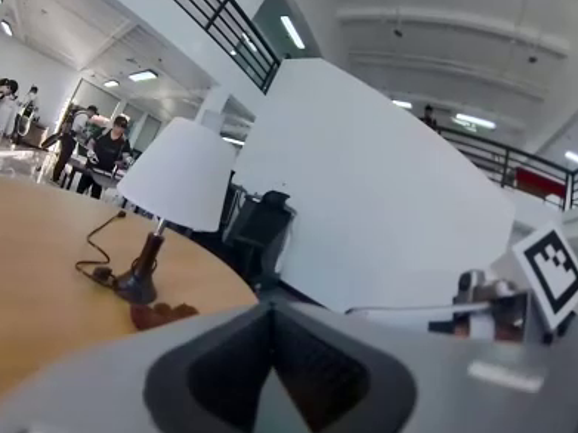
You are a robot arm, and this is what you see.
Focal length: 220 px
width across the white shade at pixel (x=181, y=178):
0.159 m
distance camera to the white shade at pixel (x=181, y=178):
0.347 m
